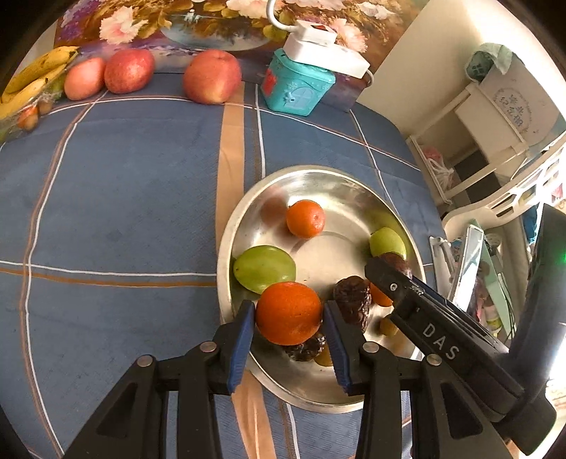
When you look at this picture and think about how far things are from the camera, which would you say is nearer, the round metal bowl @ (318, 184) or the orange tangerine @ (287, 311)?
the orange tangerine

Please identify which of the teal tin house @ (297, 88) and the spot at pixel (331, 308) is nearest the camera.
the spot at pixel (331, 308)

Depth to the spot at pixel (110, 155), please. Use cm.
14.7 cm

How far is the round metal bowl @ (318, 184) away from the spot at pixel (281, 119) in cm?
12.3 cm

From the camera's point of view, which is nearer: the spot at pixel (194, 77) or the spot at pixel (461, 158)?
the spot at pixel (194, 77)

